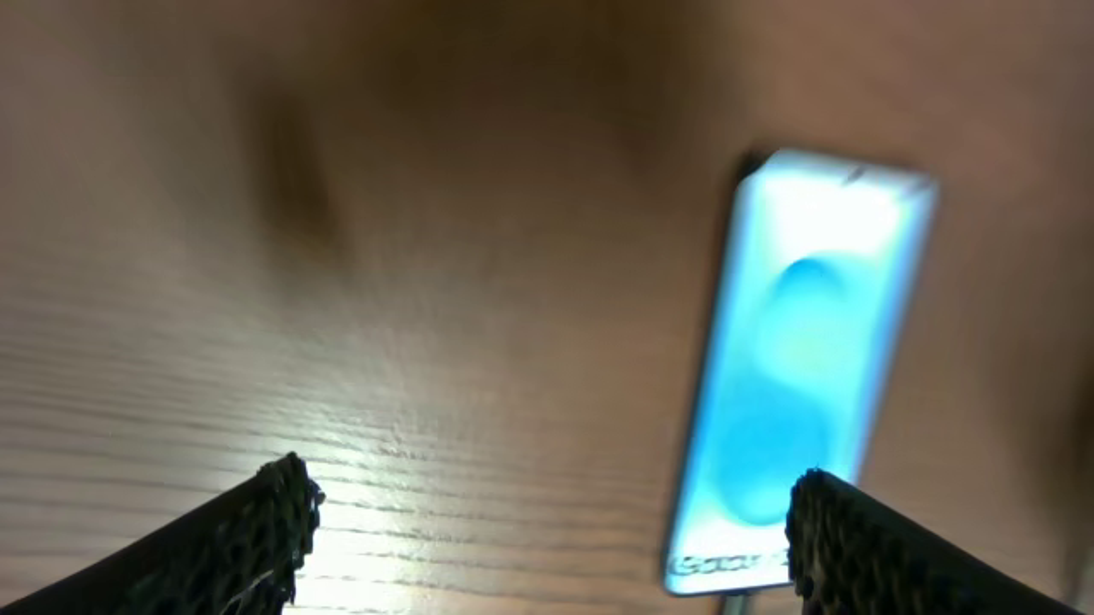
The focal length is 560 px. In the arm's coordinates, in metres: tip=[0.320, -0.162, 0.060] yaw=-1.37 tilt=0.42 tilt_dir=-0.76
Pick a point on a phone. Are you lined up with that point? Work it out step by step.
Phone: at (829, 222)
Where the gripper would land: (462, 372)
Offset right in the image ≈ 0.122 m
Offset up in the image ≈ 0.043 m
Image right, in the arm's axes = (cos(yaw), sin(yaw)) = (cos(-1.37), sin(-1.37)) = (0.199, -0.980)
Image up, in the arm's axes = (-sin(yaw), cos(yaw)) = (0.980, 0.199)
Move = offset right · image right + offset up · image up = 0.122 · (0.199, -0.980) + 0.043 · (0.980, 0.199) = (0.066, -0.111) m
Goal = tip + move = (0.320, -0.162) + (0.066, -0.111) = (0.386, -0.273) m
Distance to move = √(0.066² + (-0.111)²) = 0.129 m
Lined up (within 0.02 m)? 0.129 ≥ 0.02, so no
